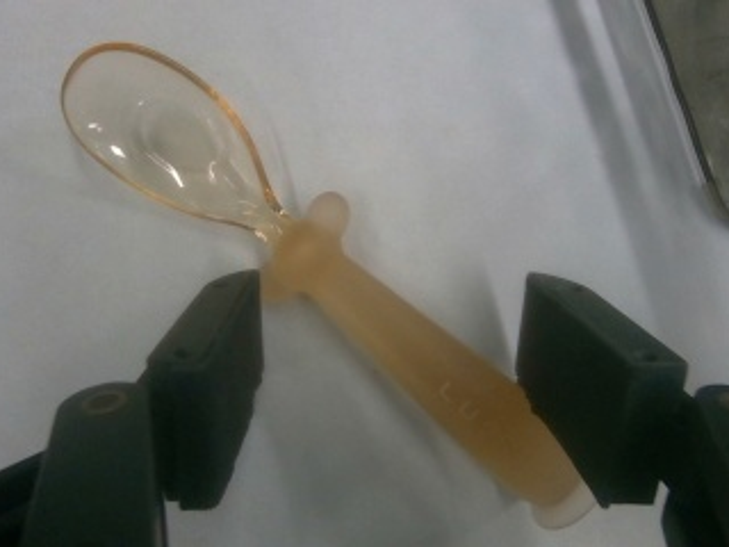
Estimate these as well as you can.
* **direct distance the translucent amber spoon near (320, 283)–pixel (315, 406) (mm):** 27
* **the translucent amber spoon near (320, 283) observed depth (mm):** 106
* **true distance pixel (269, 324) to pixel (689, 147) (mm):** 115
* **viewer distance to pixel (149, 92) (mm):** 112
